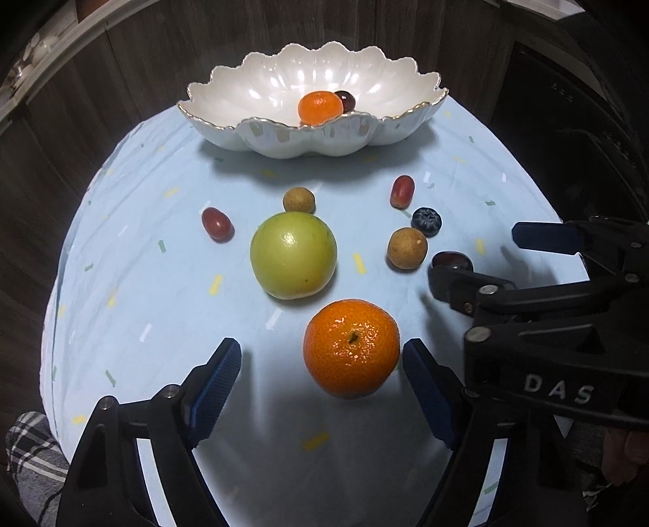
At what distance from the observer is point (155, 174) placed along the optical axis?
222 millimetres

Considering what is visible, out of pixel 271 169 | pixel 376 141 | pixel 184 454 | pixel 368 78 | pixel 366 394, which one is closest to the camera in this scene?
pixel 184 454

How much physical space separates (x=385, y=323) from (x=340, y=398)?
1.72 inches

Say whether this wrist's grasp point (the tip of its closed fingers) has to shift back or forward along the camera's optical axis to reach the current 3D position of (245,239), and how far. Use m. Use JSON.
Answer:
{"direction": "forward", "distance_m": 0.044}

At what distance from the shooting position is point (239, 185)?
0.664ft

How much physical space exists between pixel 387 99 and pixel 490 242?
22.7 cm

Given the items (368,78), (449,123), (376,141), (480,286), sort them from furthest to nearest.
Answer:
(368,78)
(449,123)
(376,141)
(480,286)

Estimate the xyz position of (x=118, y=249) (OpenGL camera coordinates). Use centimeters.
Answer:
(-18.9, 2.4, -17.5)

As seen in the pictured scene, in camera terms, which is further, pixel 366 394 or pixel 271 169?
pixel 271 169

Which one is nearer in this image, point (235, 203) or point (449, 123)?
point (235, 203)

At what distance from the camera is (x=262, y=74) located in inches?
10.48

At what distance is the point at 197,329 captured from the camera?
14.2 cm

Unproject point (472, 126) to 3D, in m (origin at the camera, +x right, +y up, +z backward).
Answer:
(0.199, 0.195, -0.239)

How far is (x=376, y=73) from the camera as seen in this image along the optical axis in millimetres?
256

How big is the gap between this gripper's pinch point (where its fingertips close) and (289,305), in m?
0.031

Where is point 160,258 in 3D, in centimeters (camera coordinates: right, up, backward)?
(-12.7, 1.3, -16.9)

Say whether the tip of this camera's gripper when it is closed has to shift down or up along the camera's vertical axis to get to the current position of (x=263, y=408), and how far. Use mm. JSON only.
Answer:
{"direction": "down", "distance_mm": 38}

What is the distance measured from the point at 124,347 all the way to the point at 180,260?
8.1cm

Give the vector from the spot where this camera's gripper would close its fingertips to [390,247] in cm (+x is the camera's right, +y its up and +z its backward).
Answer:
(4.2, 5.2, -1.7)

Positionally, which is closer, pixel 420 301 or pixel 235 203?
pixel 420 301

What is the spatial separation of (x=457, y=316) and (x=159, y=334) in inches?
7.76

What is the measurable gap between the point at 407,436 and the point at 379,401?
2.7 centimetres

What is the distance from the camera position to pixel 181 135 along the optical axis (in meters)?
0.259

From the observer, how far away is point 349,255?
165mm

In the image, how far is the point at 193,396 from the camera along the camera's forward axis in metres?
0.068

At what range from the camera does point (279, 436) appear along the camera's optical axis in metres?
0.112

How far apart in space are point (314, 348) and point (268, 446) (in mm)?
64
